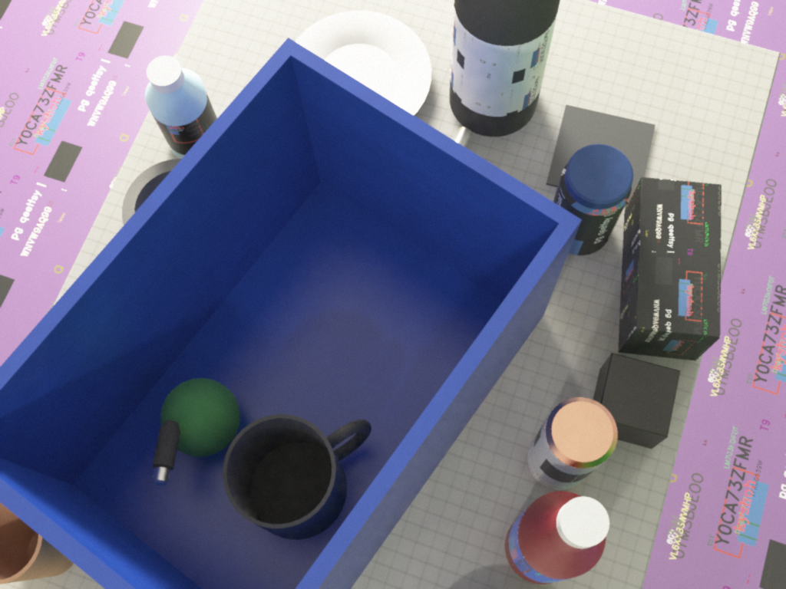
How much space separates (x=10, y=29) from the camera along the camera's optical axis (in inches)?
68.04

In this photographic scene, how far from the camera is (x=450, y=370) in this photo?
84.0 cm

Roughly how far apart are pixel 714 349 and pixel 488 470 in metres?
0.80

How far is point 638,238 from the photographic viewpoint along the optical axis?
803mm

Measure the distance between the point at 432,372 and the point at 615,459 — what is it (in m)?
0.18

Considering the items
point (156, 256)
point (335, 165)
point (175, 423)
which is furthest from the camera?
point (335, 165)

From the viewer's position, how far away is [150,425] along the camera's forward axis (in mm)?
833

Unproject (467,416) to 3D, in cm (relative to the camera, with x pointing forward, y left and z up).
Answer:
(78.8, -6.3, -10.3)

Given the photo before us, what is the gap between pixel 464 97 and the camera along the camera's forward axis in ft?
2.87

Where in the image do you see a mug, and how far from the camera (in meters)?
(290,474), 0.811 meters

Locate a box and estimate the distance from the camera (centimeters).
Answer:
[671, 269], 78.9 centimeters

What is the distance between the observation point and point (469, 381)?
63.2cm

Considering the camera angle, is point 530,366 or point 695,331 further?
point 530,366

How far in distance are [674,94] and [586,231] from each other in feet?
0.70

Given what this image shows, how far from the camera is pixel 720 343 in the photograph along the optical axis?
1492 mm

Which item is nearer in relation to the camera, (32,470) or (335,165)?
(32,470)

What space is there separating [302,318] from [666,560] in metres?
0.81

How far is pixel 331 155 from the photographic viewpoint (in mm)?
823

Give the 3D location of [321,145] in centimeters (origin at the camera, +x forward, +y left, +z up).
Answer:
(81.8, 6.2, 13.1)
